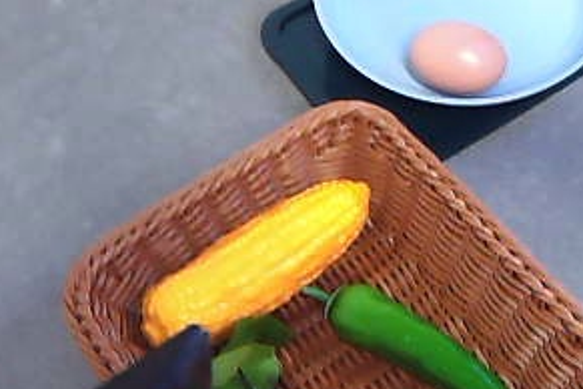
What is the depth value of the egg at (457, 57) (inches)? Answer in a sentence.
In this image, the depth of the egg at (457, 57) is roughly 22.5 inches.

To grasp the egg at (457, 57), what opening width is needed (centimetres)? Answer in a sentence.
For the egg at (457, 57), the width is 6.2 centimetres.

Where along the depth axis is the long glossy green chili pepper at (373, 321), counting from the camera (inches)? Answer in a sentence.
Relative to the camera, the long glossy green chili pepper at (373, 321) sits at a depth of 18.0 inches.

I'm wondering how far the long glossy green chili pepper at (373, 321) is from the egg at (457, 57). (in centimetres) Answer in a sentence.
In the real scene, the egg at (457, 57) and the long glossy green chili pepper at (373, 321) are separated by 18.8 centimetres, point to point.

